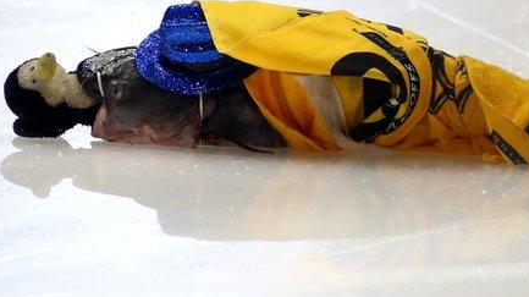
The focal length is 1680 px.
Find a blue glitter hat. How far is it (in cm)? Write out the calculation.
Pixel: (187, 55)
Endpoints: (147, 37), (240, 81)
Span in pixels = sqrt((240 - 147)^2 + (81 - 37)^2) = 103 px
True span: about 12.8 cm
Distance from the camera = focal length * true span / span in pixels = 1680 * 12.8 / 103 = 208.8 cm
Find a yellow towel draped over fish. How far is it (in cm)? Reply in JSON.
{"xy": [378, 83], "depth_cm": 208.4}
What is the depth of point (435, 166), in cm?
213.5
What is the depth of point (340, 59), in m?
2.07
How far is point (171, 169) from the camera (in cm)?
210.7
